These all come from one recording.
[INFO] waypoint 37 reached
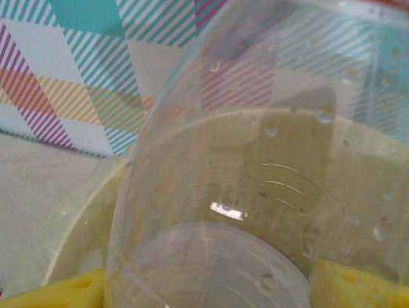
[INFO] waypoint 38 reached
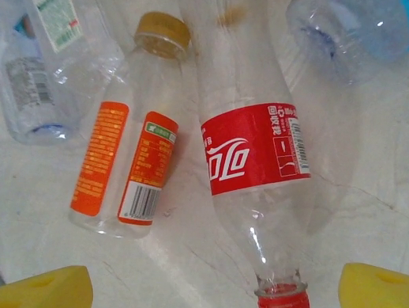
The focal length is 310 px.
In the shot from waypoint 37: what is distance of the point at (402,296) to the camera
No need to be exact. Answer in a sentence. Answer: The depth of the point at (402,296) is 3 inches.
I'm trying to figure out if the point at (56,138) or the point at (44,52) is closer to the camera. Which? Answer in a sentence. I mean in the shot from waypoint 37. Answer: Of the point at (56,138) and the point at (44,52), the shallower in depth is the point at (44,52).
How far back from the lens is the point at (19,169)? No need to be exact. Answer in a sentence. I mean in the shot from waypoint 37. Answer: The camera depth at the point at (19,169) is 22 inches.
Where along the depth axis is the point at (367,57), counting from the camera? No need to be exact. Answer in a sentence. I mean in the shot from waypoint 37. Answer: The point at (367,57) lies at roughly 12 inches from the camera.
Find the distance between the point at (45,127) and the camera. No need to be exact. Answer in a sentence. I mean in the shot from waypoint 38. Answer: Measured from the camera, the point at (45,127) is 10 inches away.
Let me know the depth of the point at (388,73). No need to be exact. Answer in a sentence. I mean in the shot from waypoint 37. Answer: The camera is separated from the point at (388,73) by 12 inches.
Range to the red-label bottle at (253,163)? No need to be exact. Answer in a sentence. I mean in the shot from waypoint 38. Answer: The distance from the camera to the red-label bottle at (253,163) is 7 inches.
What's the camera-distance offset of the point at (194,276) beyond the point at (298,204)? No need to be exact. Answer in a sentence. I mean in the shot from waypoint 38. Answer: The depth of the point at (194,276) exceeds that of the point at (298,204) by 2 inches.
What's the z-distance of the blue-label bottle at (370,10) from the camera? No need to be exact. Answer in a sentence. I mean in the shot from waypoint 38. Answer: The depth of the blue-label bottle at (370,10) is 6 inches.
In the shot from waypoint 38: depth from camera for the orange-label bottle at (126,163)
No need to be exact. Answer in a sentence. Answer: Relative to the camera, the orange-label bottle at (126,163) sits at a depth of 8 inches.
